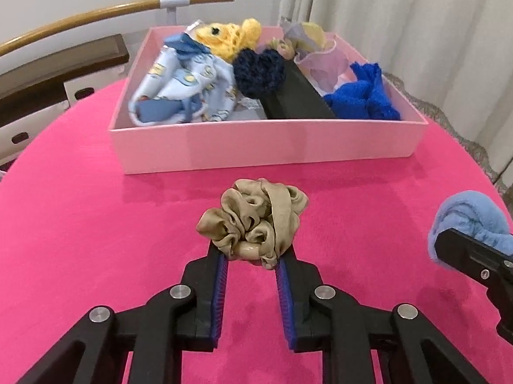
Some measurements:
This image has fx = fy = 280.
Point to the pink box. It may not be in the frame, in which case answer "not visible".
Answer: 270,145
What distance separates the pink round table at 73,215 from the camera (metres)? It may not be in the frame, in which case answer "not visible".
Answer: 0.192 meters.
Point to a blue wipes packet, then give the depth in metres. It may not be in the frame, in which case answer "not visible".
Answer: not visible
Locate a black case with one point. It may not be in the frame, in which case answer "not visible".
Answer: 294,99
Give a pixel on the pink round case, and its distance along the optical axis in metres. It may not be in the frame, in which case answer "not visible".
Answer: not visible
